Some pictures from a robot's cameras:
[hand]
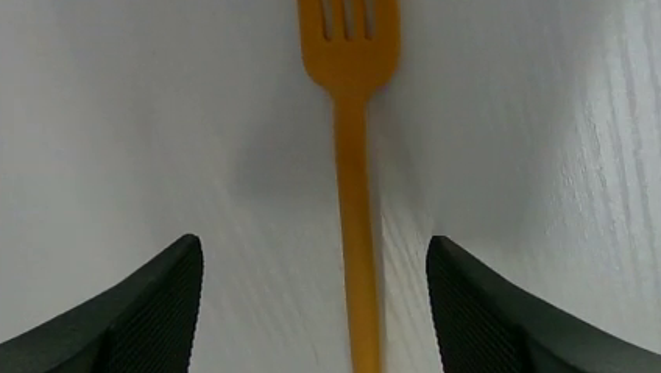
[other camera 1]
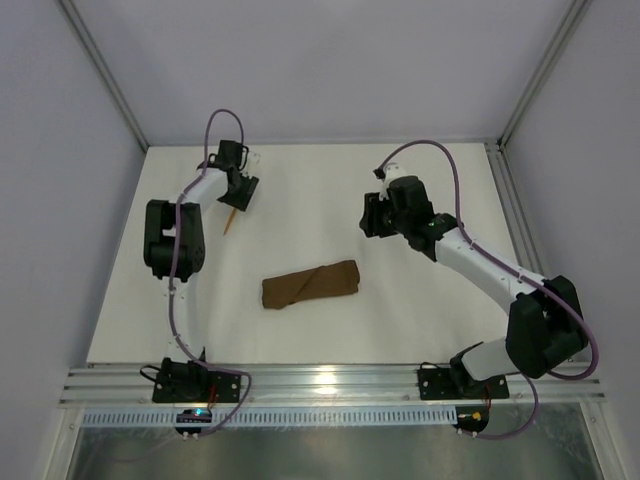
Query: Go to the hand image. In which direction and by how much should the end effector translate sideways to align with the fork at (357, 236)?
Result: right: 1.1 cm
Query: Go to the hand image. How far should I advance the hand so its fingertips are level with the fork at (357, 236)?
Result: 0.6 cm
